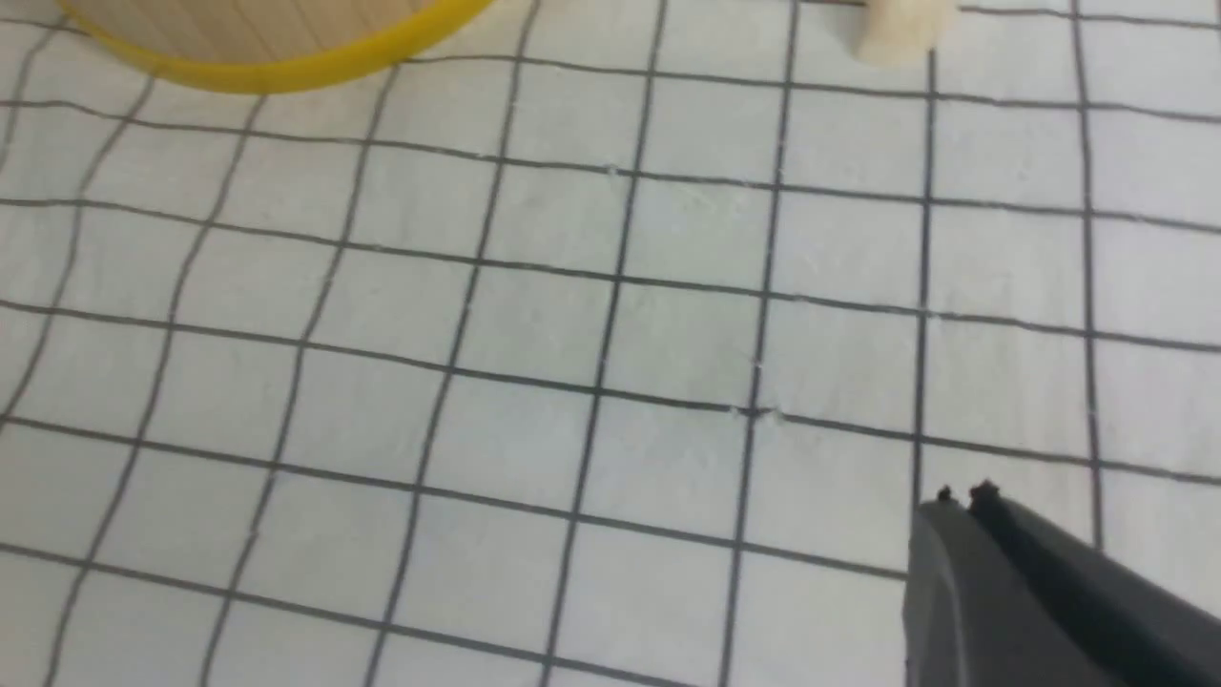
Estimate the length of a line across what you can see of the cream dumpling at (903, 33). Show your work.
Real size ≈ 2.8 cm
Edge pixels: (861, 33), (943, 33)
Apparent size = 943 - 861 = 82 px
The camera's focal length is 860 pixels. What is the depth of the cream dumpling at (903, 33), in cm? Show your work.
Depth = focal length × real size / apparent size = 860 × 2.8 / 82 = 29.4 cm
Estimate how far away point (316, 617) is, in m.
0.25
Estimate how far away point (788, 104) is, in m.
0.30
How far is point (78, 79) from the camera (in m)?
0.34
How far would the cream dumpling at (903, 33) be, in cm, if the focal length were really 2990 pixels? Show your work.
Depth = focal length × real size / apparent size = 2990 × 2.8 / 82 = 102.1 cm
